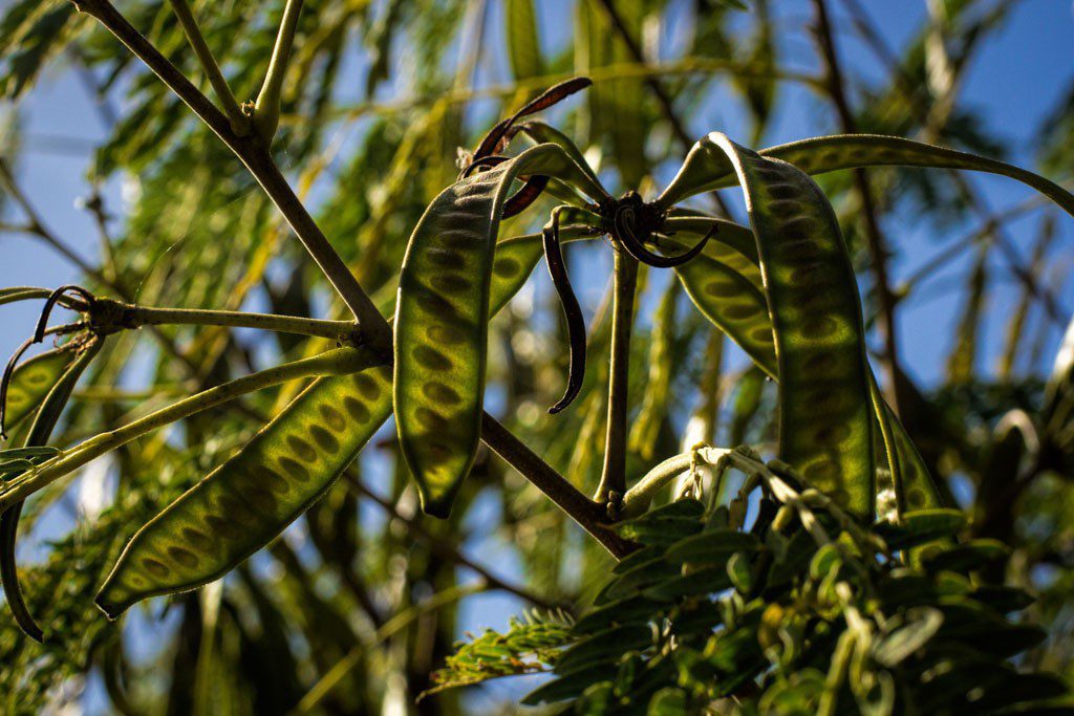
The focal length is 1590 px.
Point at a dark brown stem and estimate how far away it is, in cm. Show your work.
Location: (618, 381)
Edges: (614, 506), (626, 254)
Apparent size = √((626 - 614)² + (506 - 254)²) = 252 px
Actual size ≈ 5.9 cm
Depth = focal length × actual size / apparent size = 1590 × 5.9 / 252 = 37.2 cm
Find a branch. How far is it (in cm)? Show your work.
Location: (224, 320)
Edges: (91, 309), (358, 330)
Apparent size = √((358 - 91)² + (330 - 309)²) = 268 px
Actual size ≈ 5.8 cm
Depth = focal length × actual size / apparent size = 1590 × 5.8 / 268 = 34.4 cm
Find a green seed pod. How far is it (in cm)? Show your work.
Location: (455, 318)
Edges: (423, 507), (494, 167)
Apparent size = √((494 - 423)² + (507 - 167)²) = 347 px
Actual size ≈ 7.2 cm
Depth = focal length × actual size / apparent size = 1590 × 7.2 / 347 = 33.0 cm
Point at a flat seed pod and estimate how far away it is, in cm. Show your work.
Location: (262, 456)
Edges: (107, 611), (575, 237)
Apparent size = √((575 - 107)² + (611 - 237)²) = 599 px
Actual size ≈ 13.7 cm
Depth = focal length × actual size / apparent size = 1590 × 13.7 / 599 = 36.4 cm
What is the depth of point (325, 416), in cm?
36.6
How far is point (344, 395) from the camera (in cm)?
36.8
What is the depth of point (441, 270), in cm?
32.8
